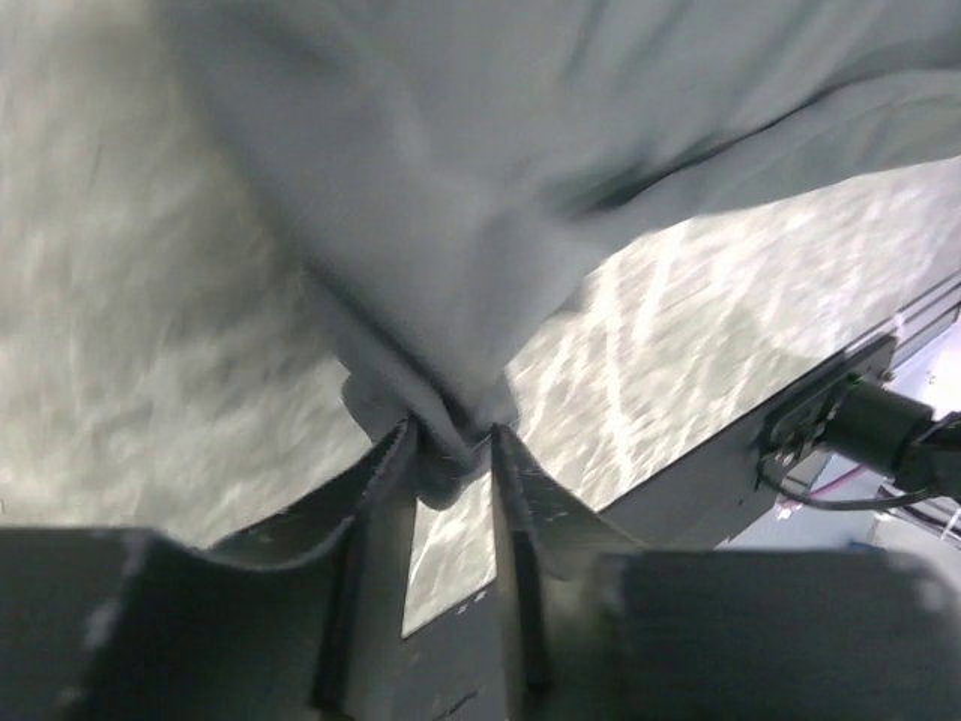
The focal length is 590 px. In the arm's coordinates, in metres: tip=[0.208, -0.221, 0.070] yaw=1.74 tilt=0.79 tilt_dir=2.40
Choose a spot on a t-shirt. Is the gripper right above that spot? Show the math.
T-shirt: at (436, 286)
Where the gripper would land: (414, 405)
Offset right in the picture: about 0.022 m
Offset up in the picture: about 0.025 m
Picture right, in the arm's axes = (cos(yaw), sin(yaw)) = (cos(1.74), sin(1.74)) = (-0.168, 0.986)
Picture up, in the arm's axes = (-sin(yaw), cos(yaw)) = (-0.986, -0.168)
Move = offset right * picture right + offset up * picture up = 0.022 * (-0.168, 0.986) + 0.025 * (-0.986, -0.168) = (-0.028, 0.017) m
New position = tip + move = (0.208, -0.221) + (-0.028, 0.017) = (0.180, -0.204) m
Distance to move = sqrt((-0.028)^2 + 0.017^2) = 0.033 m
Lined up (within 0.02 m)? 0.033 >= 0.02, so no
